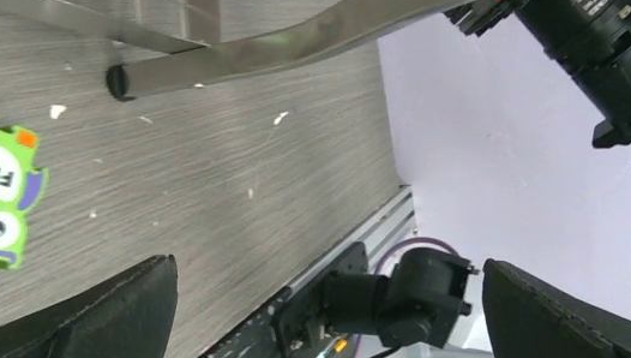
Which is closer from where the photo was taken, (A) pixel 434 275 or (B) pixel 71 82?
(B) pixel 71 82

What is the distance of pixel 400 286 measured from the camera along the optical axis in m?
0.479

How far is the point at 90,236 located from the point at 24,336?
240 mm

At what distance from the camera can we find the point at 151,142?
0.363 meters

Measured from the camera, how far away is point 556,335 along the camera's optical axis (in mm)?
97

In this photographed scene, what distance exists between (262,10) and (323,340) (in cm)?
32.9

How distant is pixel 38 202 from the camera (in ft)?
0.944

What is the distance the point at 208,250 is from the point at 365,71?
37.9 cm

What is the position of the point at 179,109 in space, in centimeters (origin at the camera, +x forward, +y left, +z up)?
(38.8, 9.9, 5.0)

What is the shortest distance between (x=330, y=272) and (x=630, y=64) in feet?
1.165

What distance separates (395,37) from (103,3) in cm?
49.1

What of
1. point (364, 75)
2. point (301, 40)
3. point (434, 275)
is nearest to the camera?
point (301, 40)

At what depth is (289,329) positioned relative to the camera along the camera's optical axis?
479mm

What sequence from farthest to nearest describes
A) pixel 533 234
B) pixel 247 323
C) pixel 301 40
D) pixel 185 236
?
pixel 533 234, pixel 247 323, pixel 185 236, pixel 301 40

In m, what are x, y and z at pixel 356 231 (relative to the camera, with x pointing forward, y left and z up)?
(0.637, -0.052, -0.065)

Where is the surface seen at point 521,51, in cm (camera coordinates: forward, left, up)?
(68.1, -27.2, 16.8)

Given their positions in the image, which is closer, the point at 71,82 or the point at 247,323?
the point at 71,82

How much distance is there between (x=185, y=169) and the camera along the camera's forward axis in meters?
0.388

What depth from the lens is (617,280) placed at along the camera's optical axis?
0.704 meters

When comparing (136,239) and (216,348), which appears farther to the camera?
(216,348)

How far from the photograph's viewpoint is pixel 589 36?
0.910ft

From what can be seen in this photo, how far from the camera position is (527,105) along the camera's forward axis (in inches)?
27.41

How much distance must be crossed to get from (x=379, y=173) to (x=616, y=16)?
45.8 centimetres
